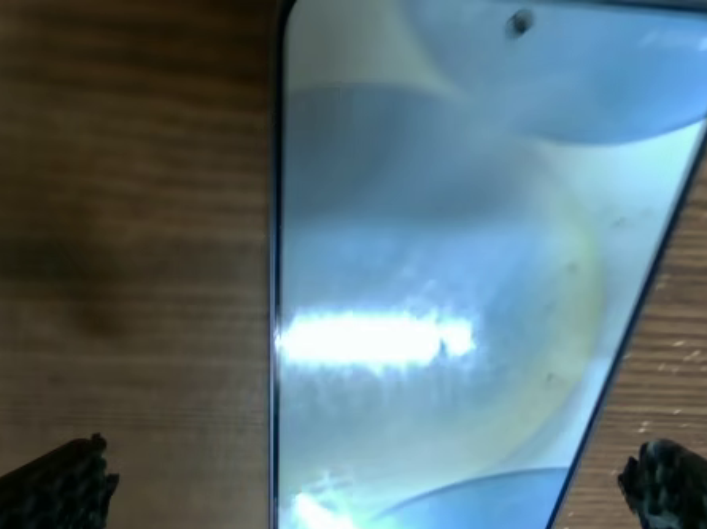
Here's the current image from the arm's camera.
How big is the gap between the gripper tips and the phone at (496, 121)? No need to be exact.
7 centimeters
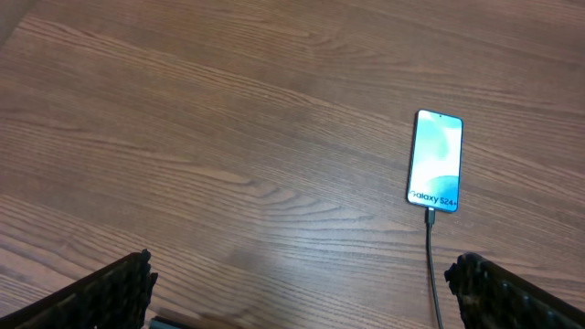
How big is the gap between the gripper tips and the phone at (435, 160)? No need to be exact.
42 centimeters
